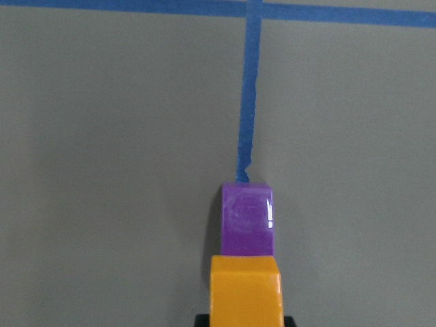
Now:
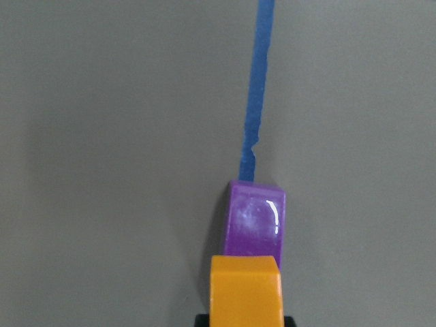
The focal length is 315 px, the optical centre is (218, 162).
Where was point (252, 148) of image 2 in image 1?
[245, 153]
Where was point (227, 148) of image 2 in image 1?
[220, 151]
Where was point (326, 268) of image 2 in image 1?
[321, 265]
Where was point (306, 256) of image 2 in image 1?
[301, 253]
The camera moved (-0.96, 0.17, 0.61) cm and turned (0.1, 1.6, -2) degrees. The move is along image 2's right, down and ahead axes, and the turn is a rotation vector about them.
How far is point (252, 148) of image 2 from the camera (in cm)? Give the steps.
In image 1: (245, 153)
Lens distortion: small
With the camera's turn undone = (245, 153) rotated by (-0.1, -1.6, 2) degrees = (236, 154)
Shift in x = 236 − 252 = -16 px
Pixels from centre = 236 − 218 = 18 px
Depth = (focal length × move right − pixels from centre × move ahead) ÷ shift = (315 × (-0.96) − 18 × 0.61) ÷ (-16) = (-302.4 − 10.98) ÷ (-16) = -313.38 ÷ (-16) = 19.6 cm
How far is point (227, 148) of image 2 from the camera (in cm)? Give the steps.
In image 1: (220, 151)
Lens distortion: small
With the camera's turn undone = (220, 151) rotated by (-0.1, -1.6, 2) degrees = (212, 151)
Shift in x = 212 − 227 = -15 px
Pixels from centre = 212 − 218 = -6 px
Depth = (focal length × move right − pixels from centre × move ahead) ÷ shift = (315 × (-0.96) − (-6) × 0.61) ÷ (-15) = (-302.4 − (-3.66)) ÷ (-15) = -298.74 ÷ (-15) = 19.9 cm
